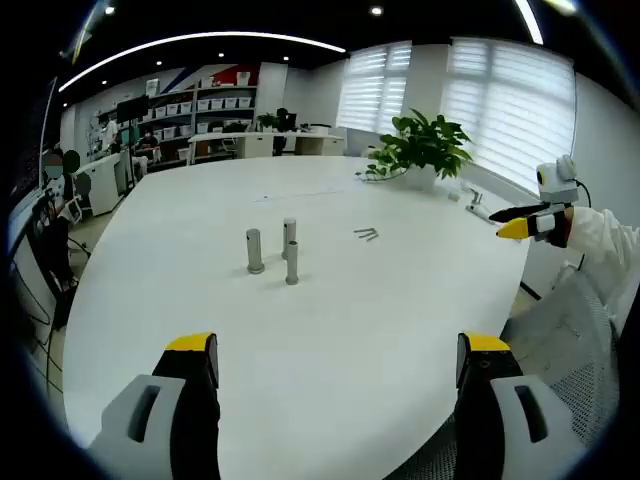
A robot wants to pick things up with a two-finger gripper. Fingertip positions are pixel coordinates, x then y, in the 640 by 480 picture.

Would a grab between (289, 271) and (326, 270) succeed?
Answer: No

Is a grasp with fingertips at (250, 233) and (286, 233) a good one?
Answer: No

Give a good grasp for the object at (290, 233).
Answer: [[277, 247], [303, 246]]

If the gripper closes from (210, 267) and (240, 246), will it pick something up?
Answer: No

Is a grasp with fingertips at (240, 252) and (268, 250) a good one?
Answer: Yes

